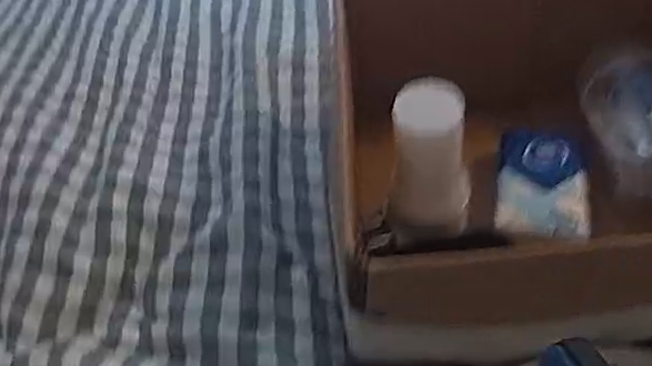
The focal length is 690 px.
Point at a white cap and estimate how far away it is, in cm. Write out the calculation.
Position in the image: (431, 191)
Edge pixels: (395, 153), (462, 155)
Apparent span = √((462 - 395)² + (155 - 153)²) = 67 px
Real span ≈ 3.2 cm
Depth = focal length · real span / apparent span = 690 · 3.2 / 67 = 33.0 cm
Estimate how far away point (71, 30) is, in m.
0.535
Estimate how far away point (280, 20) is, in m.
0.525
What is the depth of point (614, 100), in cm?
35.2
